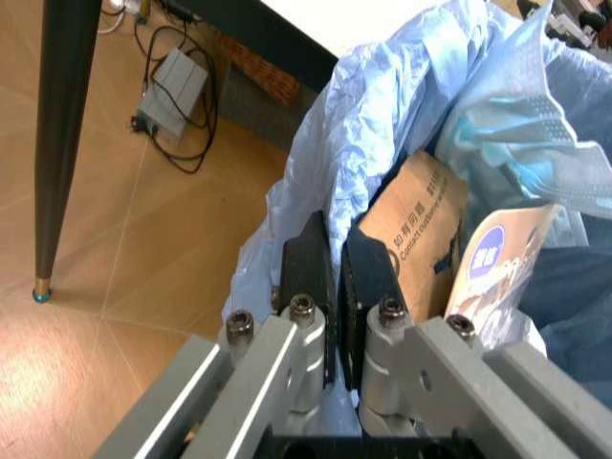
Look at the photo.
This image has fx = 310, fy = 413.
Tell me how far into the scene the surface at <172, 322> sits, measured from the camera.
Answer:
About 826 mm
How much extra distance from the camera does the surface at <193, 232> have compared with the surface at <147, 329>?
Answer:
About 142 mm
What distance is there between the surface at <147, 329> and the surface at <172, 322>?
Answer:
About 61 mm
What is the direct line distance between the surface at <379, 84> and the surface at <117, 34>?
Answer:
About 1161 mm
Distance, the surface at <193, 232> to the surface at <43, 386>?
Answer:
About 434 mm
